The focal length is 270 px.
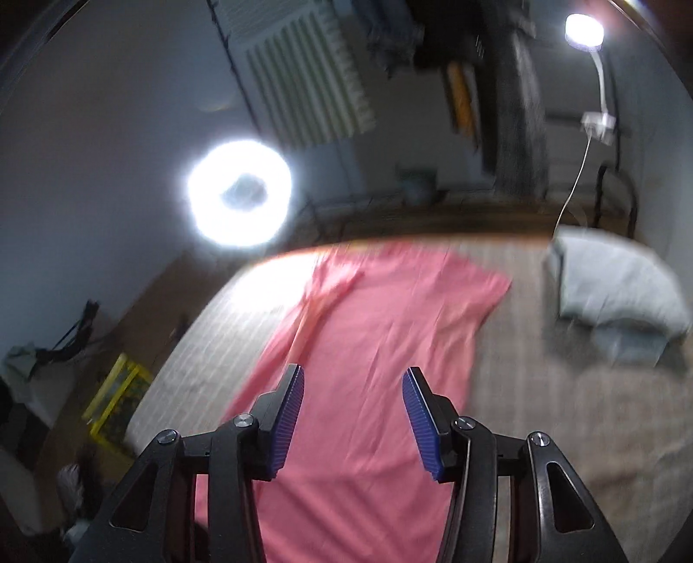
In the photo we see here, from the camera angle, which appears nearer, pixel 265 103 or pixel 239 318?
pixel 239 318

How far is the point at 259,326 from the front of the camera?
521mm

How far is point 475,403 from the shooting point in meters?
0.265

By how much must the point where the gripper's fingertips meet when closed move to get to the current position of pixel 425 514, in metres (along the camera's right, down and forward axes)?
(0.072, 0.165, 0.061)

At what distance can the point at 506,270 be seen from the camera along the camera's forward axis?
403mm

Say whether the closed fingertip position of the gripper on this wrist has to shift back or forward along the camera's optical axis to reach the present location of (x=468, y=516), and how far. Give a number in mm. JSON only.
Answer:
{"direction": "back", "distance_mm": 88}

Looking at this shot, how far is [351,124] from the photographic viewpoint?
0.797 meters

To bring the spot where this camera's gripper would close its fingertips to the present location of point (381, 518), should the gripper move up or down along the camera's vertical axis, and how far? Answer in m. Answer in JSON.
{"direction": "down", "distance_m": 0.174}

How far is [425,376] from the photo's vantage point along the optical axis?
310 mm

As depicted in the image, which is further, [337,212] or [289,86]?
[337,212]

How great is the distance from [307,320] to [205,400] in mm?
241

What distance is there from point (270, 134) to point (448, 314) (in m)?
0.983

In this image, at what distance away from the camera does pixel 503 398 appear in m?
0.256

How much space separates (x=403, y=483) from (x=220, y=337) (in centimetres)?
47.4

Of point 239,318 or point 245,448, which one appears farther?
point 239,318

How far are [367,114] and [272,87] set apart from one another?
0.388m

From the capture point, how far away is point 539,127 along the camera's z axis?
0.477 metres

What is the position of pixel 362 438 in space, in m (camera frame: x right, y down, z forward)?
(0.015, 0.154, 0.279)

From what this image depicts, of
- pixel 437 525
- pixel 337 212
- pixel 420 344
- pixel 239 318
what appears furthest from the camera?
pixel 337 212

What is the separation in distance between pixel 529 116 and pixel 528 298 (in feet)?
1.586

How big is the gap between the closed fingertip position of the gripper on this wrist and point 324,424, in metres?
0.214

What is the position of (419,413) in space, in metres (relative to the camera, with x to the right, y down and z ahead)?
(0.025, 0.040, 0.089)

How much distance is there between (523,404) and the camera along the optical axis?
239 mm

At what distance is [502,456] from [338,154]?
1.545 m

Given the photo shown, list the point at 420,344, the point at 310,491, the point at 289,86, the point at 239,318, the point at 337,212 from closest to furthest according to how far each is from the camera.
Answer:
the point at 310,491, the point at 420,344, the point at 239,318, the point at 289,86, the point at 337,212

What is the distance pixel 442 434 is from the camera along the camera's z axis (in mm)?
71

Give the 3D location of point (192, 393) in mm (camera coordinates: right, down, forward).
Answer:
(-302, 176, 435)
